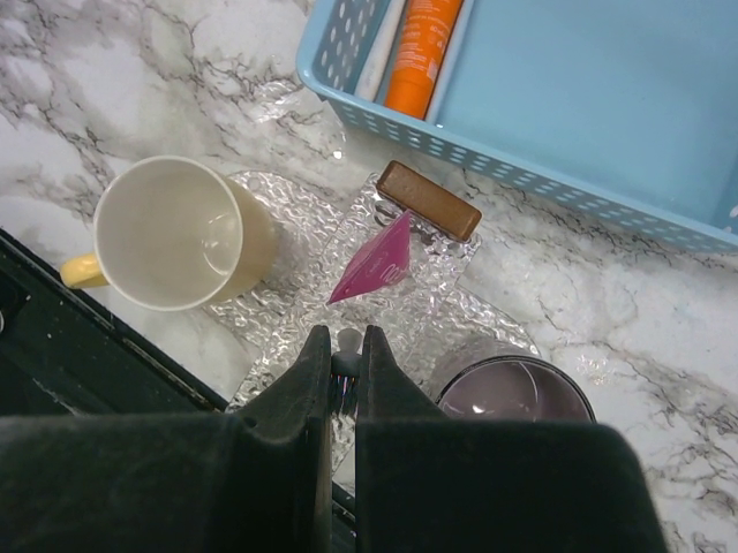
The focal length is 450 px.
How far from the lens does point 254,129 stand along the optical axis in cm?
33.4

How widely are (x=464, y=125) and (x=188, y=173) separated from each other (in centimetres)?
18.8

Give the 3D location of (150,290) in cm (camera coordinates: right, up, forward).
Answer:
(-12.1, -0.6, 24.5)

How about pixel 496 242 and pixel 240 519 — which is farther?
pixel 496 242

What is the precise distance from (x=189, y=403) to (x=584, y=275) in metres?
0.31

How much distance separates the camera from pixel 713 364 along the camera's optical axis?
31.3 centimetres

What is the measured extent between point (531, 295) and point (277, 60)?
9.93 inches

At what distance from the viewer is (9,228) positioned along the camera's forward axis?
34.9cm

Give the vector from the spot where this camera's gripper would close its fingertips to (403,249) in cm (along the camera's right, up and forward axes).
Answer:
(1.7, 3.0, 1.1)

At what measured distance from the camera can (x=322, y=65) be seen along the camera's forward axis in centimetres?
26.0

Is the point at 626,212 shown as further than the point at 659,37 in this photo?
No

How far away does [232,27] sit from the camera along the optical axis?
13.13 inches

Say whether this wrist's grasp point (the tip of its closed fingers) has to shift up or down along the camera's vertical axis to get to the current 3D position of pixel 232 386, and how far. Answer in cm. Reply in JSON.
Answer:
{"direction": "down", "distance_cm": 6.1}

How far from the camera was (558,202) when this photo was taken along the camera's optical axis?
31.3 centimetres

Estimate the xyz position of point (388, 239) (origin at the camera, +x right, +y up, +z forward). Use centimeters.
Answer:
(0.6, 1.5, 16.2)

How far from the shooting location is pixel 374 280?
6.42 inches

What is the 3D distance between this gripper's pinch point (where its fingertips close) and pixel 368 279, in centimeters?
2.4

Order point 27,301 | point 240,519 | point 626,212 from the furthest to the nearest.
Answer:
point 27,301 > point 626,212 > point 240,519

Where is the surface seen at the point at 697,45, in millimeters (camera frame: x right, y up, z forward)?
(224, 162, 308)

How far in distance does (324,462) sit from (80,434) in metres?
0.07

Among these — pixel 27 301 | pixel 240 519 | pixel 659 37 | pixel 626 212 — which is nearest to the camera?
pixel 240 519

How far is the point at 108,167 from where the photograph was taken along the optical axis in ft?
1.12

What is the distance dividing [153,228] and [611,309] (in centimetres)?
30.8

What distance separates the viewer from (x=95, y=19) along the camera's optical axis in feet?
1.12

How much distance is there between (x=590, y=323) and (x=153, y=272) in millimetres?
290

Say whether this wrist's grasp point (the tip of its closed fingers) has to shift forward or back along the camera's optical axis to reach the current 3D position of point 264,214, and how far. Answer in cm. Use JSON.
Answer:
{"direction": "forward", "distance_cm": 12.7}

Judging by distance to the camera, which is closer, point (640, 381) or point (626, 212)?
point (626, 212)
